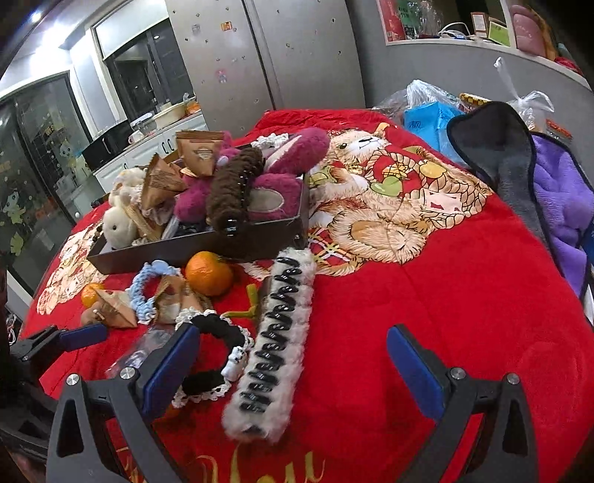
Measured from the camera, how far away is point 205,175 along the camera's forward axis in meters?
0.205

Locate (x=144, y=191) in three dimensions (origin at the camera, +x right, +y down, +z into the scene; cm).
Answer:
(-14.8, -6.5, 18.8)

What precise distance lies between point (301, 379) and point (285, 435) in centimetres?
3.7

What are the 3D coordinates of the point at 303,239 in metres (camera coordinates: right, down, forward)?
(0.009, -0.013, 0.174)

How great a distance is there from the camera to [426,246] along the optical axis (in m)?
0.164

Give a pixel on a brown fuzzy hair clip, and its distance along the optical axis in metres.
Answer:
(233,185), 0.171 metres

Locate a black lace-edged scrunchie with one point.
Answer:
[219,356]

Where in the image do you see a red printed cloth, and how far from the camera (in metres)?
(445, 297), 0.131 metres

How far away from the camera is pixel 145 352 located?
129mm

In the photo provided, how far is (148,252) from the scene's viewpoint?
0.200 m

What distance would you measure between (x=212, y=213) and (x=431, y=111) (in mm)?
337

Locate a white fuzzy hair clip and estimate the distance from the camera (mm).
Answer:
(274, 349), 112 mm

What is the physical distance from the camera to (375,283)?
154 mm

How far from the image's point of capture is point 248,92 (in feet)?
3.118

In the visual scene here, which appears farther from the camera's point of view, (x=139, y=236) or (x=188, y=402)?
(x=139, y=236)

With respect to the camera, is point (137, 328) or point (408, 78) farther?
point (408, 78)

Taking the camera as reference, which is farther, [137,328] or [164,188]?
[164,188]

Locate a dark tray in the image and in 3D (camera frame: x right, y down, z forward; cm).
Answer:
[208,245], at (-7.1, -0.9, 18.4)

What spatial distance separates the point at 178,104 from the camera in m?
1.357

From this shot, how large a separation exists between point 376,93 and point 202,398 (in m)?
1.359

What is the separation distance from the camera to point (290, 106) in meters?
1.029

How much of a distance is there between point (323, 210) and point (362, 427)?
18.5cm
